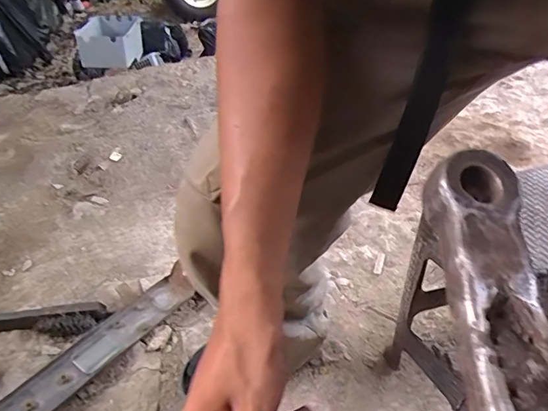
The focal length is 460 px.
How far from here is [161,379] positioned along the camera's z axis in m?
0.762

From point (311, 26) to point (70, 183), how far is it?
3.753 feet

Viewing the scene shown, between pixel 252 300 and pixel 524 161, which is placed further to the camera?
pixel 524 161

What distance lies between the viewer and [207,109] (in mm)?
1598

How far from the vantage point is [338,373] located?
0.743 meters

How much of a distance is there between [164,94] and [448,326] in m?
1.380

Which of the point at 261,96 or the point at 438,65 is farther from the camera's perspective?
the point at 438,65

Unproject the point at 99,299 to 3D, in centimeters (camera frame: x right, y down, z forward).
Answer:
(-34.3, 18.5, 90.7)

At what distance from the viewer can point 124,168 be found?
133.8cm

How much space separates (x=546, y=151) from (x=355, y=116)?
1.101 metres

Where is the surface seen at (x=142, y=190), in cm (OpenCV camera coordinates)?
(-35.6, -4.1, 124.7)

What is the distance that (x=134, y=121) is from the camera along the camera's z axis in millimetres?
1574

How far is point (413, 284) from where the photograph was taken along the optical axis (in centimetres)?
64.9

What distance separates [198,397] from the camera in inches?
11.05

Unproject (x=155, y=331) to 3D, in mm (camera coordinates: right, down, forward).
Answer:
(-214, 227, 828)

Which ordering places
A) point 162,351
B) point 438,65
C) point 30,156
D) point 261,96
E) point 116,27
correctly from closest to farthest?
point 261,96
point 438,65
point 162,351
point 30,156
point 116,27

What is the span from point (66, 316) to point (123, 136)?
0.804 meters

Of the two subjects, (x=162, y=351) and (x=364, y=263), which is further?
(x=364, y=263)

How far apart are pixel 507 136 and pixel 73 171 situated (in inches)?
49.86

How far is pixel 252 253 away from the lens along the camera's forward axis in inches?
11.85

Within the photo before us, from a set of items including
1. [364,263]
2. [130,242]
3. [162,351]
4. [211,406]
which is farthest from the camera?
[130,242]

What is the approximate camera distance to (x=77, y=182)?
4.266 ft

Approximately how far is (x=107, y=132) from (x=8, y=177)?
0.366m
